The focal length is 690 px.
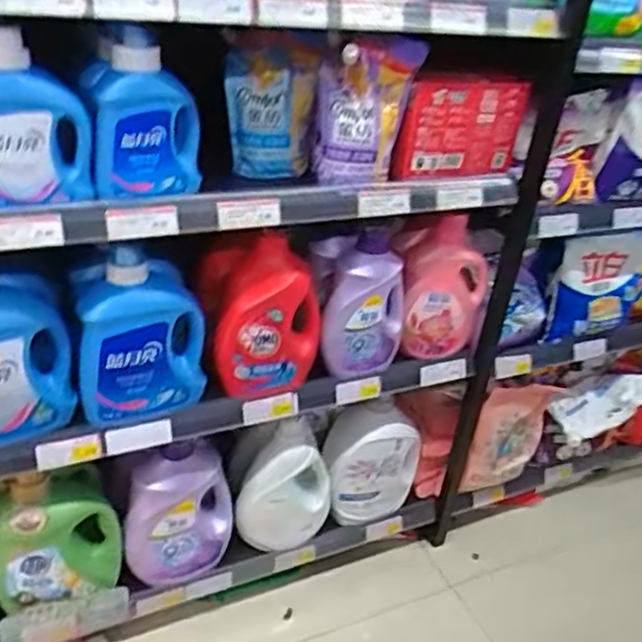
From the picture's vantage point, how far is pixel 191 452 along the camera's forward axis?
1274 millimetres

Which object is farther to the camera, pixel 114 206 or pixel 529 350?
pixel 529 350

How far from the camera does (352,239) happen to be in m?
1.237

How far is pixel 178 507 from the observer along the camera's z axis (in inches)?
49.88

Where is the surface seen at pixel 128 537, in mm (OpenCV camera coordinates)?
(-351, 395, 1256)

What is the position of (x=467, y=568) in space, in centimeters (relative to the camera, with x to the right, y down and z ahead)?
(34.7, 58.7, 163.0)

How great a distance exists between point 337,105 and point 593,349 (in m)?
0.875

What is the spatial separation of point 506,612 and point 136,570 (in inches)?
36.58

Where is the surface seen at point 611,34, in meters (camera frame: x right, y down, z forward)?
(0.482, -0.476, 1.142)

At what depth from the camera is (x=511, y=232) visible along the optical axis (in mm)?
1370

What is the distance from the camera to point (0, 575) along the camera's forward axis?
115.6cm

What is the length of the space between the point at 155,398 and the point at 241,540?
418 mm

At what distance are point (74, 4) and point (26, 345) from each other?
0.478m

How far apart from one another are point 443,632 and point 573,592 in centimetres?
46.1

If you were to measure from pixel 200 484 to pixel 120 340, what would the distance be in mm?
350

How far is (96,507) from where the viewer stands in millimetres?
1204

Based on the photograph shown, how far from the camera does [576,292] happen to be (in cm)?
149.5

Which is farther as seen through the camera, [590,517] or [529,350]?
[590,517]

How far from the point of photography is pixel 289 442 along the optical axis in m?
1.314

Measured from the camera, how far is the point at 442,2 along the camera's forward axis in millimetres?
1013

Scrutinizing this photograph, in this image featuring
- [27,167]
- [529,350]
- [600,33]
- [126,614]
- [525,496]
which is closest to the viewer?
[27,167]

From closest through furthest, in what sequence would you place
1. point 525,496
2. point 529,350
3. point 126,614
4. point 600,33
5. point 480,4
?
1. point 480,4
2. point 600,33
3. point 126,614
4. point 529,350
5. point 525,496

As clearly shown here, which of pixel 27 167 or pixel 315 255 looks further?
pixel 315 255
